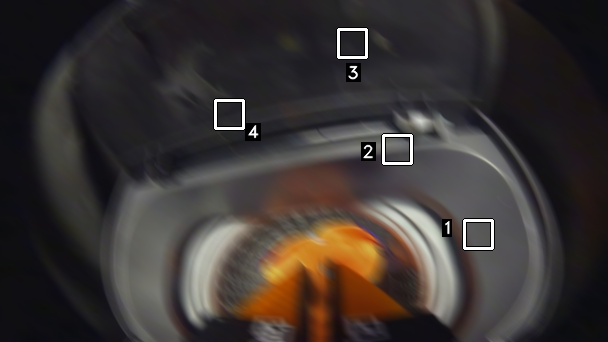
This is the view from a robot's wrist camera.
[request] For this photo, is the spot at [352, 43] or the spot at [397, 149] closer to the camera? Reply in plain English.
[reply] Should be the spot at [352, 43].
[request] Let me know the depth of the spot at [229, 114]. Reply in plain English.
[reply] Somewhere near 14.1 centimetres.
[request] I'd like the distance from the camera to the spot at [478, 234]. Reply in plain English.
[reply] Its depth is about 10.7 centimetres.
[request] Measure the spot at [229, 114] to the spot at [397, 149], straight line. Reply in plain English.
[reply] ~12.2 centimetres
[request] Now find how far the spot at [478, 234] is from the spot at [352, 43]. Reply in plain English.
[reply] That's roughly 17.9 centimetres.
